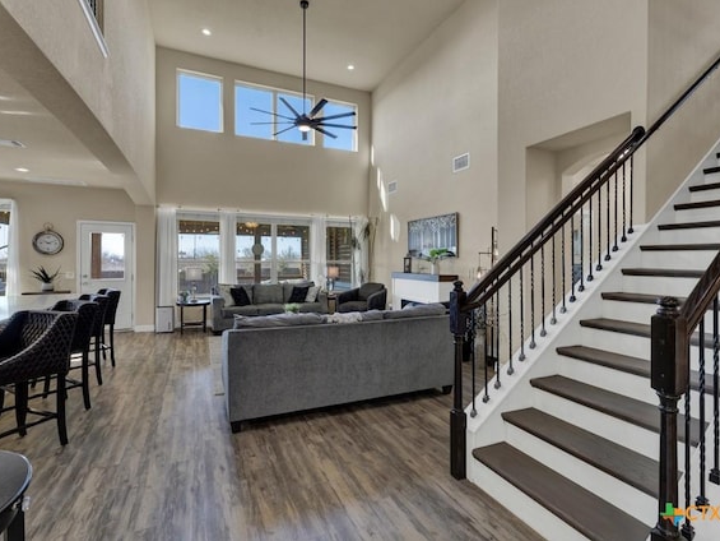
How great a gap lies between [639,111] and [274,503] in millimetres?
3969

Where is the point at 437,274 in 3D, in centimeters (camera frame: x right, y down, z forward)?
(126, 7, 634)

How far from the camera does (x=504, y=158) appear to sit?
14.7 feet

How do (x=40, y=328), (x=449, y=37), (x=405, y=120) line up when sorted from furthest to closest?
(x=405, y=120) → (x=449, y=37) → (x=40, y=328)

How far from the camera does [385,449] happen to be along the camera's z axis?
2.92m

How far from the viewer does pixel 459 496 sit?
91.7 inches

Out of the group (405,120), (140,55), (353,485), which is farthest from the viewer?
(405,120)

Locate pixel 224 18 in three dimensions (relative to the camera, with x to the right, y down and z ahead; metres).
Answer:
(-2.32, -4.33, 6.82)

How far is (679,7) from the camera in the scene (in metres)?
3.27

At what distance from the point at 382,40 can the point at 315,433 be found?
23.5 feet

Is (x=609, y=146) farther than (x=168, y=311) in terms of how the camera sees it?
No

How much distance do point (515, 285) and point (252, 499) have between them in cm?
339

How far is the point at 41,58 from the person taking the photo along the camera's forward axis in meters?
2.25

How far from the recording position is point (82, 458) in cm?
282

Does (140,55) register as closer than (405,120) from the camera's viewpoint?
Yes

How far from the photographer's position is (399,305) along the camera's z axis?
762 centimetres

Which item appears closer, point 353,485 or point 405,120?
point 353,485

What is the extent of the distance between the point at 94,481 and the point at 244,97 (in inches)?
319

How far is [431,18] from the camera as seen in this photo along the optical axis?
22.4 feet

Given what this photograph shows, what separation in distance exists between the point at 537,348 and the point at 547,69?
2.94m

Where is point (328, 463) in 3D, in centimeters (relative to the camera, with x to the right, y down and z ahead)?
(-22, 134, 275)

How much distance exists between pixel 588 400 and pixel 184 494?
245cm

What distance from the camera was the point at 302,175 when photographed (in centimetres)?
915
